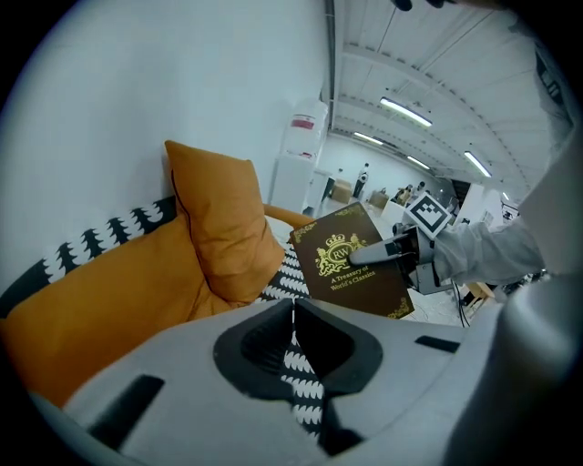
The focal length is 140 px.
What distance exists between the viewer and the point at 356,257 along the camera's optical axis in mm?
208

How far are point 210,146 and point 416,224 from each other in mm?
607

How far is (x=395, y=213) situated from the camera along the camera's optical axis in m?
3.476

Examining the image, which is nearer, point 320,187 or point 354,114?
point 320,187

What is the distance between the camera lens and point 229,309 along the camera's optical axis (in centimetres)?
32.9

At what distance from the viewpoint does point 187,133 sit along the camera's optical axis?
29.1 centimetres

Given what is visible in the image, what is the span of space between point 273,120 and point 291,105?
344 millimetres

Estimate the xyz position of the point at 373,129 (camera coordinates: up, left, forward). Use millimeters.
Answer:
(3563, -2848, 3656)

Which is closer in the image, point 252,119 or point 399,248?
point 399,248

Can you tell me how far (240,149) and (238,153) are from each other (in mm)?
27

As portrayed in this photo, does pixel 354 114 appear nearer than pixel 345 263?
No

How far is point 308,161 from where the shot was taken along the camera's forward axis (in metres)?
0.963

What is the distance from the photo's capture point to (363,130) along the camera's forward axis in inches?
154.92

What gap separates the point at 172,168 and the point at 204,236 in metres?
0.197

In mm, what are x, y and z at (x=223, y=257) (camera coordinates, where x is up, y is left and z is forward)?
(-68, 186, 357)

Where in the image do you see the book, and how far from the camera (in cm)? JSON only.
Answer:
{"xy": [360, 278], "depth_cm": 20.7}

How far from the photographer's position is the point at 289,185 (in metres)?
1.076

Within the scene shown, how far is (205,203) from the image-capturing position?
1.057ft
